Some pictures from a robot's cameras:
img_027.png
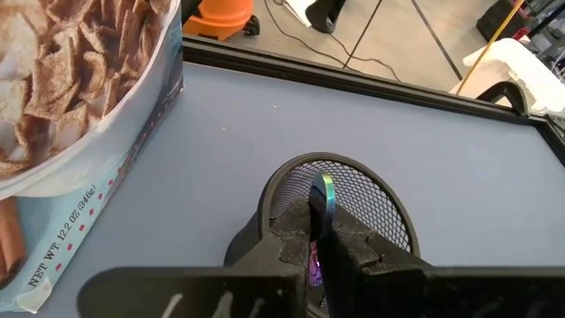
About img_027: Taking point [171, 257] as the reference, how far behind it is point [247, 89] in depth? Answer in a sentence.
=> The depth offset of point [247, 89] relative to point [171, 257] is 11.2 centimetres.
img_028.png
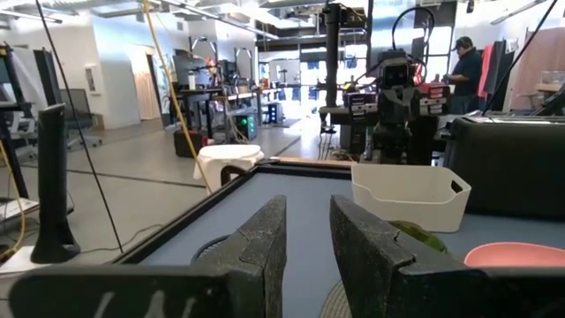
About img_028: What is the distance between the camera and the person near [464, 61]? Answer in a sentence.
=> The camera is separated from the person near [464, 61] by 353.2 centimetres.
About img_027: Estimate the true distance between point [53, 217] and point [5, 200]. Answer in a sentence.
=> In the real scene, point [53, 217] and point [5, 200] are separated by 3.5 centimetres, point to point.
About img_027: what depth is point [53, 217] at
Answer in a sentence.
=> Measured from the camera, point [53, 217] is 15.0 centimetres away.
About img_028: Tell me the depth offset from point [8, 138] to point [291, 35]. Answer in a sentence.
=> Point [291, 35] is more remote from the camera than point [8, 138] by 308.7 centimetres.
